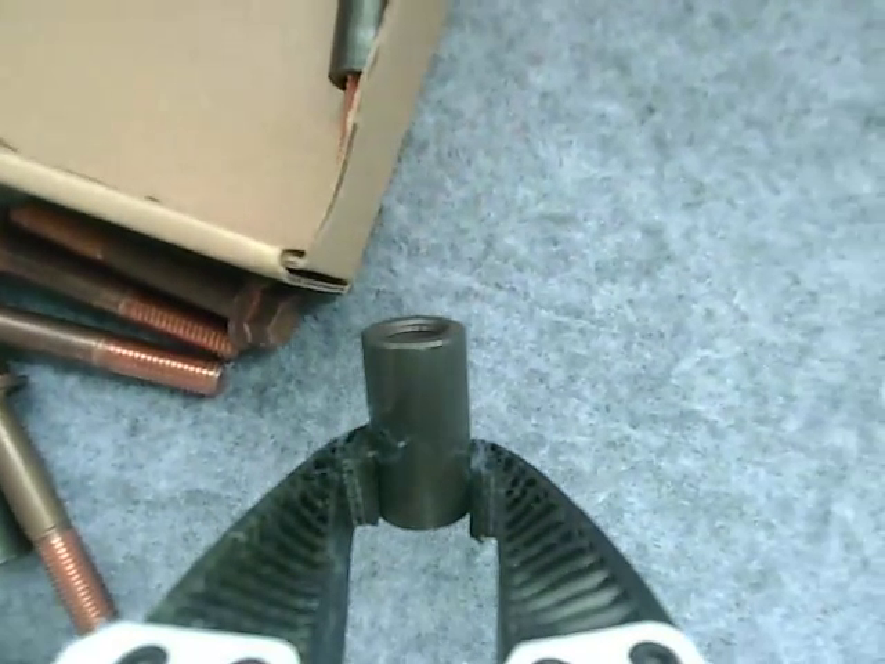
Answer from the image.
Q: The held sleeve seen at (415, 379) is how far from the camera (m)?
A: about 0.096 meters
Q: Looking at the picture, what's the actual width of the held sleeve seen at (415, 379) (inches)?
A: about 0.6 inches
